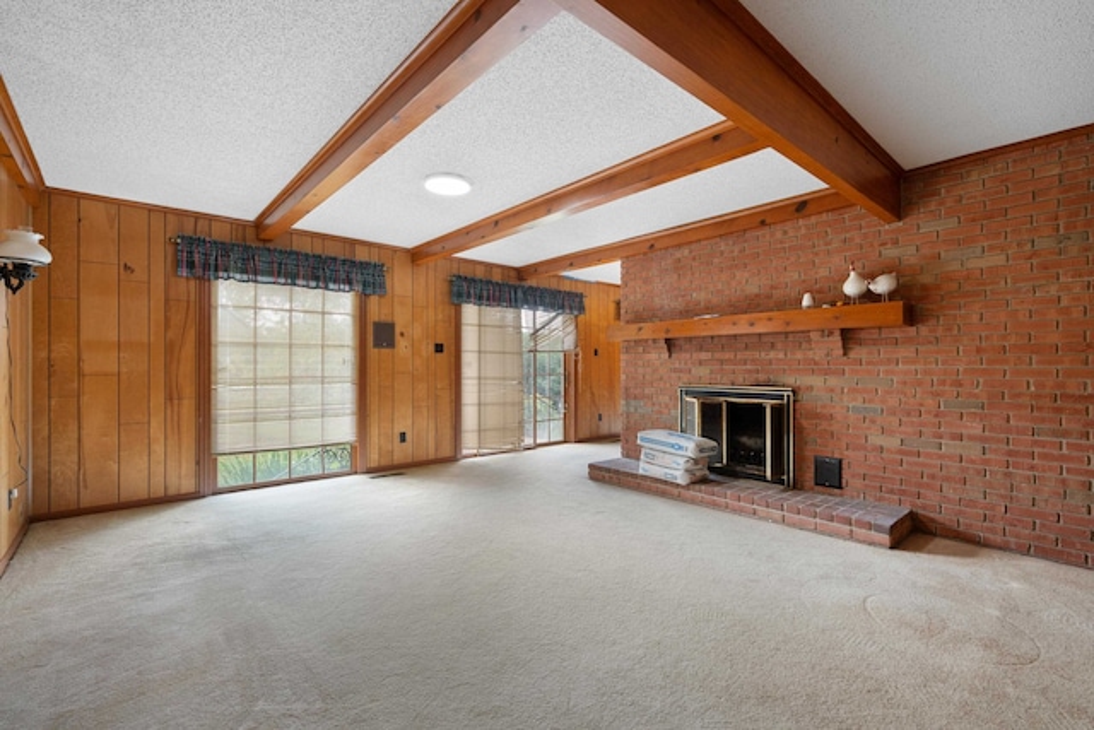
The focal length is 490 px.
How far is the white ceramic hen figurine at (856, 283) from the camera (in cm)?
346.4
